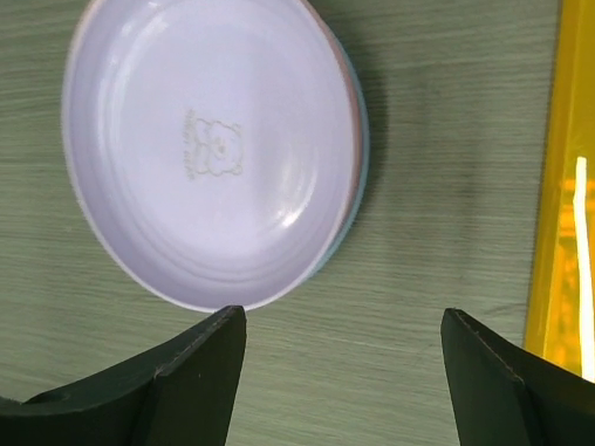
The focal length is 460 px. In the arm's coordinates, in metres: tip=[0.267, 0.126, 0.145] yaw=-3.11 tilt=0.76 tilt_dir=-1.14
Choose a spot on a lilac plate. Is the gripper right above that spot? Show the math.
Lilac plate: pixel (207, 142)
Going straight down, the gripper lands at: (424, 250)
Error right in the image ≈ -0.133 m
Error up in the image ≈ 0.063 m
Image right, in the arm's axes = (cos(yaw), sin(yaw)) = (cos(-3.11), sin(-3.11)) = (-1.000, -0.032)
Image up, in the arm's axes = (-sin(yaw), cos(yaw)) = (0.032, -1.000)
Move = error right × image right + error up × image up = -0.133 × (-1.000, -0.032) + 0.063 × (0.032, -1.000) = (0.135, -0.059) m
Goal = tip + move = (0.267, 0.126) + (0.135, -0.059) = (0.402, 0.067) m
Length of the move = √(0.135² + (-0.059)²) = 0.147 m
Lined up (within 0.02 m)? 0.147 ≥ 0.02, so no
